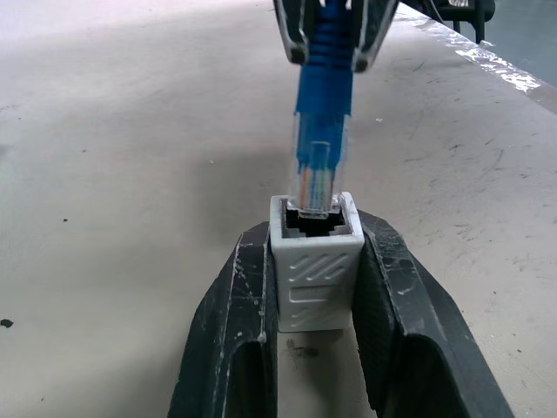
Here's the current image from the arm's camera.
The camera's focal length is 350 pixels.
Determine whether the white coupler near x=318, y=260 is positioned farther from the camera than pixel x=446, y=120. No.
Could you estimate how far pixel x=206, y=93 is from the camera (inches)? Roughly 7.6 in from the viewpoint.
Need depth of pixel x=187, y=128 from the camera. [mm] Roughly 167 mm from the viewpoint.
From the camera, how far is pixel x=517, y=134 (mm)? It's roughly 156 mm from the lens.
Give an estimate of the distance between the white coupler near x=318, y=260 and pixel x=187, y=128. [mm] The distance is about 116 mm.
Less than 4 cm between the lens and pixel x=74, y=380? No.
